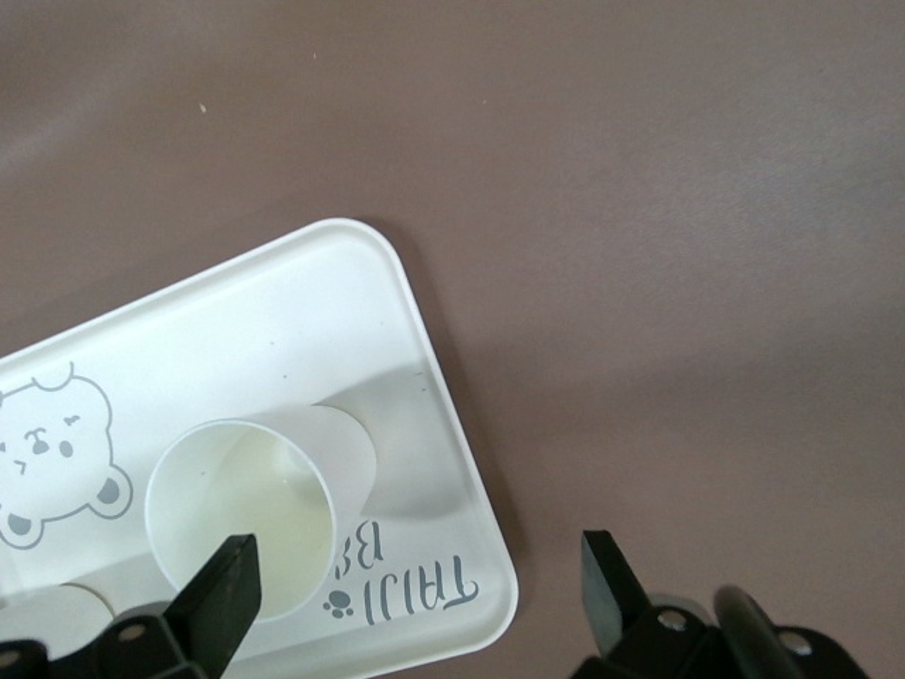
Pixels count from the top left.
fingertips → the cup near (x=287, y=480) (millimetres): 141
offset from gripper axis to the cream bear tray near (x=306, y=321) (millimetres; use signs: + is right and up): -64, 56
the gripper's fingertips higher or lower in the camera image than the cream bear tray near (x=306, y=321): lower
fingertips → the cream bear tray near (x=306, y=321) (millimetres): 148
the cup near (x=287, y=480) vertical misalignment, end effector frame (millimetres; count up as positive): -25
